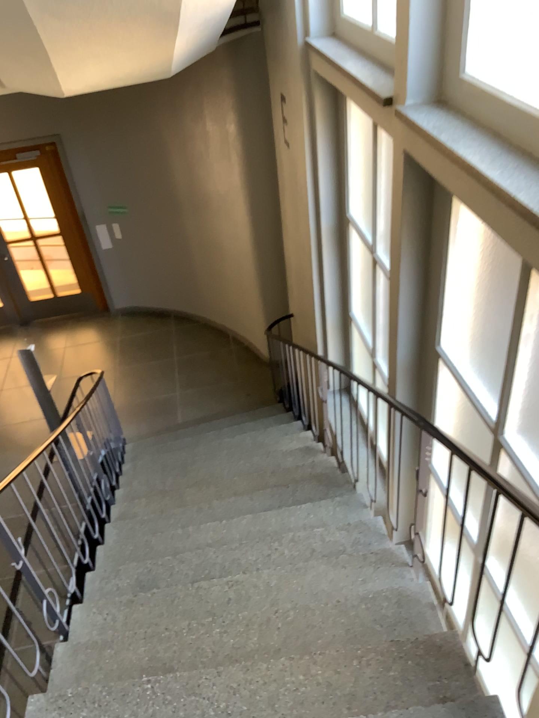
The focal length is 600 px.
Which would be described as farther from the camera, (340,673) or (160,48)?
(160,48)

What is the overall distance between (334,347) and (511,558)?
9.92 ft

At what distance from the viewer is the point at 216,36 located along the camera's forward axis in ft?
13.3

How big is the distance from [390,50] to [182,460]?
340cm

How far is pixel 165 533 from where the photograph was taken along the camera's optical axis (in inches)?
143

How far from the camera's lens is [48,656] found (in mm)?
2371

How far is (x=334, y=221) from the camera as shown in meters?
4.36

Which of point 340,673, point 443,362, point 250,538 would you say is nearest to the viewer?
point 340,673

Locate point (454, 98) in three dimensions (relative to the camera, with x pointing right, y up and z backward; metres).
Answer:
(0.69, 0.93, -2.21)

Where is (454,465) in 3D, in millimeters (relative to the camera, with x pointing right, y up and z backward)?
(678, -416, -2186)

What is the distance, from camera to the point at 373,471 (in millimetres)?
3447

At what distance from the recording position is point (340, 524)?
11.2 feet

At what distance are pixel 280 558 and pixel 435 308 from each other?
1482mm

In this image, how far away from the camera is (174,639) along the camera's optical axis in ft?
8.26

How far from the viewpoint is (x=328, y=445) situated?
458cm

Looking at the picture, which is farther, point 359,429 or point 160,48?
point 160,48

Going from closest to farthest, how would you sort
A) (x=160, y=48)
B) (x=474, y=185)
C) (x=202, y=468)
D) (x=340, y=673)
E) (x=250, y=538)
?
(x=474, y=185)
(x=340, y=673)
(x=250, y=538)
(x=160, y=48)
(x=202, y=468)

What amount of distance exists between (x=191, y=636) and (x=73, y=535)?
3.07 ft

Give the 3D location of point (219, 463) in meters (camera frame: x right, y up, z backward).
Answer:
(-0.39, -0.88, -4.77)

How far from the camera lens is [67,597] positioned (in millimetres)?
2783

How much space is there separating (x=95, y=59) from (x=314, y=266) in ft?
6.93

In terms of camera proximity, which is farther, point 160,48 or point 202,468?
point 202,468

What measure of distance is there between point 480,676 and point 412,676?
0.75 feet
